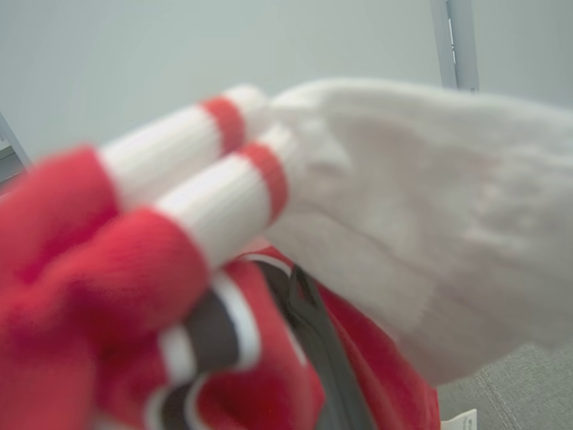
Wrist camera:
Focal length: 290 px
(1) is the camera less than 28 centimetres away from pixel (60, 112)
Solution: nope
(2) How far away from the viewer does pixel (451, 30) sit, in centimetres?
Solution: 53.9 centimetres
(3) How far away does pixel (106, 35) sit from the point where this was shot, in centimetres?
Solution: 53.7 centimetres
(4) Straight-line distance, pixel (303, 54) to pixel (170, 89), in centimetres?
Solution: 27.4 centimetres
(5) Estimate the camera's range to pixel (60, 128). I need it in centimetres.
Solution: 60.2 centimetres
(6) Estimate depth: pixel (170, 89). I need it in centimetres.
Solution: 57.8 centimetres
